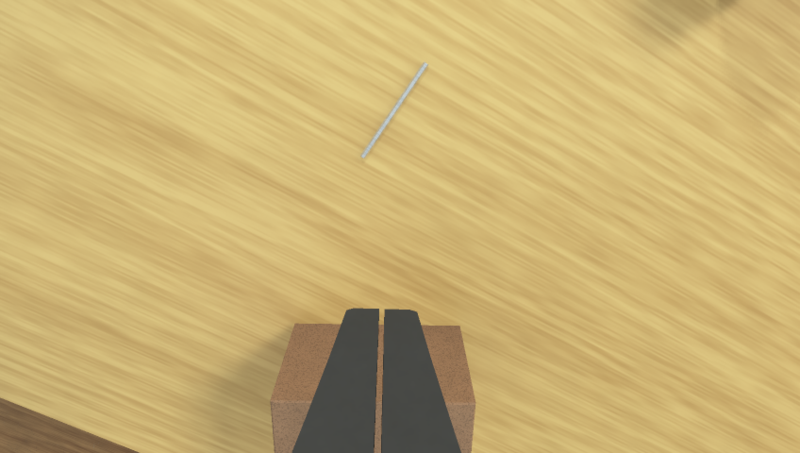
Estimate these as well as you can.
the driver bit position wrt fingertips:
right: 0.2 inches, then up: 0.4 inches, then forward: 7.5 inches
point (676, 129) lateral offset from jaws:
right: 6.1 inches
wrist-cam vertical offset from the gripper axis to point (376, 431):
down: 5.5 inches
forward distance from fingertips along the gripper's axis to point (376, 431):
4.7 inches
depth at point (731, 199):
12.2 inches
